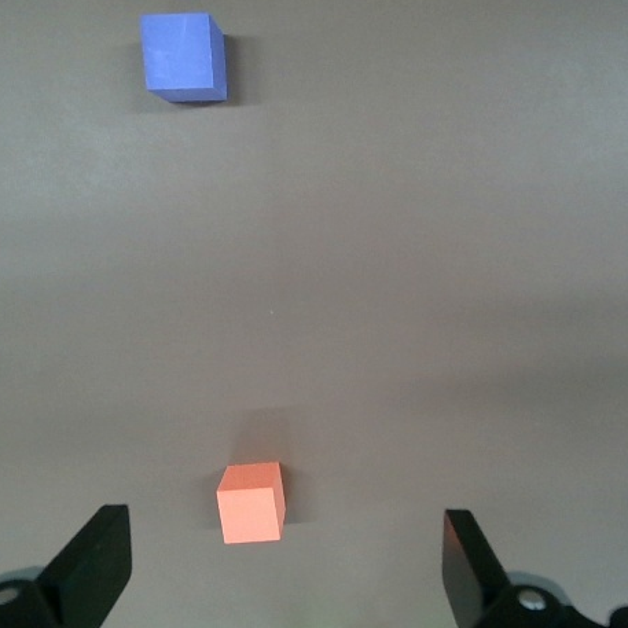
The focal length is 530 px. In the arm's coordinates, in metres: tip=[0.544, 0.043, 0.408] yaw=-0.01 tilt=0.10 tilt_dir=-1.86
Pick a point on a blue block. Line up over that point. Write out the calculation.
Blue block: at (183, 44)
Where the gripper would land: (322, 301)
Error right in the image ≈ -0.114 m
Error up in the image ≈ 0.237 m
Image right, in the arm's axes = (cos(yaw), sin(yaw)) = (cos(-0.01), sin(-0.01)) = (1.000, -0.010)
Image up, in the arm's axes = (-sin(yaw), cos(yaw)) = (0.010, 1.000)
Move = error right × image right + error up × image up = -0.114 × (1.000, -0.010) + 0.237 × (0.010, 1.000) = (-0.112, 0.238) m
New position = tip + move = (0.544, 0.043) + (-0.112, 0.238) = (0.432, 0.281) m
Length of the move = √((-0.112)² + 0.238²) = 0.263 m
Lined up before the move (within 0.02 m)? 0.263 ≥ 0.02, so no
